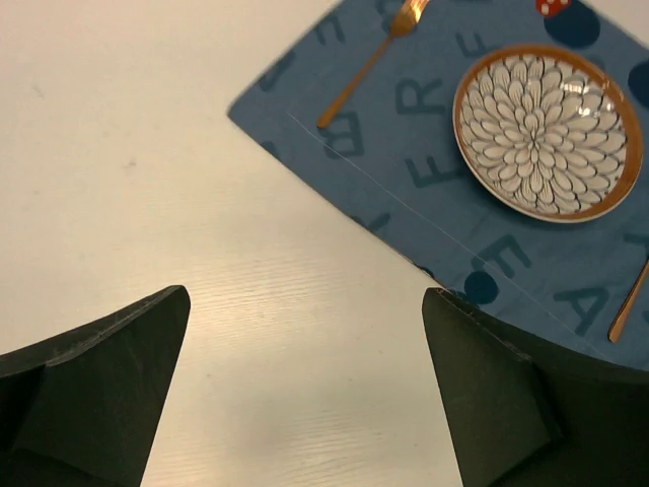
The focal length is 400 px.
- How far is pixel 314,293 from where the picture was taken? Round it.
- Pixel 314,293 sits about 15 inches away.
- what is distance of pixel 254,275 to the camera
Round it.
- It's roughly 15 inches from the lens.
- What's the camera depth reading for the blue cloth placemat located at 410,138? Round it.
- Looks like 17 inches.
- How far does pixel 102,203 lie from the point of view of this shot? Round it.
- Its depth is about 15 inches.
- Can you tell me whether pixel 262,393 or pixel 28,437 is closer to the camera?
- Pixel 28,437 is closer.
- What is the depth value of pixel 141,93? Round it.
- Somewhere near 17 inches.
- I'd like to know the distance between the blue cloth placemat located at 410,138 and pixel 417,360. Round it.
- About 9 inches.
